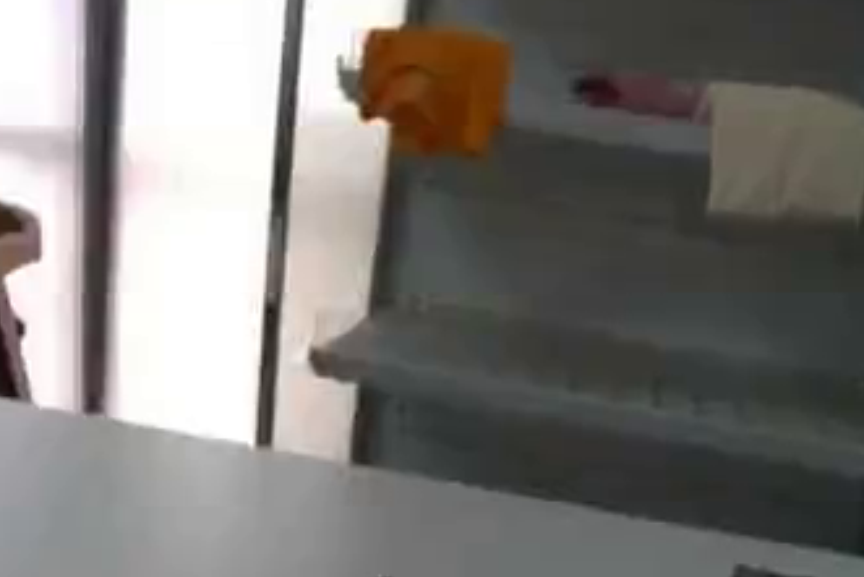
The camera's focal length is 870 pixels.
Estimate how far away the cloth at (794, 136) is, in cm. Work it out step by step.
True size ≈ 15.3 cm
Edge pixels: (793, 219), (796, 91)
Size in pixels = √((796 − 793)² + (219 − 91)²) = 128 px
Distance = focal length × true size / size in pixels = 870 × 15.3 / 128 = 104.0 cm
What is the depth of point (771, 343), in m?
1.489
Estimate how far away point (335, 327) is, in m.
1.298
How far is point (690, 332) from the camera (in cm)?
150.0
